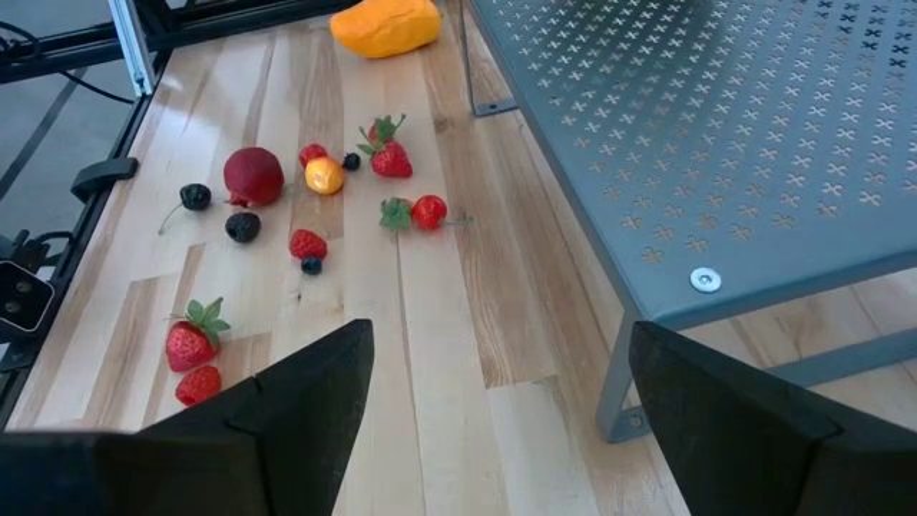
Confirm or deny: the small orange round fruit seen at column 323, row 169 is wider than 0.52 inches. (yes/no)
yes
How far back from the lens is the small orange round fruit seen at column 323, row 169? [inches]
15.1 inches
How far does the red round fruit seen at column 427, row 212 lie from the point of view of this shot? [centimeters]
34.8 centimeters
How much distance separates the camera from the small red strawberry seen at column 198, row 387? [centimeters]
28.7 centimeters
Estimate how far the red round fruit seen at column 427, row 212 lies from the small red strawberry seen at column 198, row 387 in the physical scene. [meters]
0.189 meters
